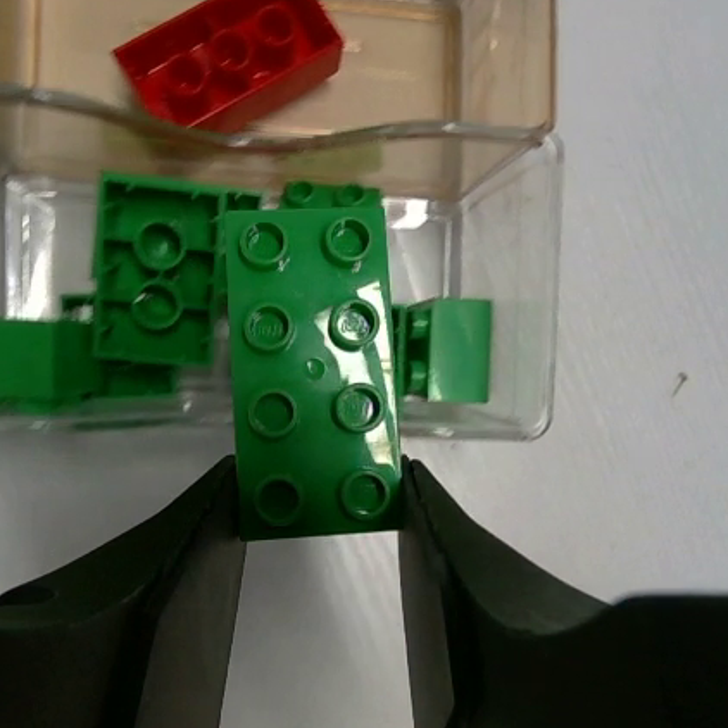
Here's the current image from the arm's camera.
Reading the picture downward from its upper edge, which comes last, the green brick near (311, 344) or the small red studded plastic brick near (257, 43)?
The green brick.
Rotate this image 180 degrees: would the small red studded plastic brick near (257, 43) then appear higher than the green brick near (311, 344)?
No.
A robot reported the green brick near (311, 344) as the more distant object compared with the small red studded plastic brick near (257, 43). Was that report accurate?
No.
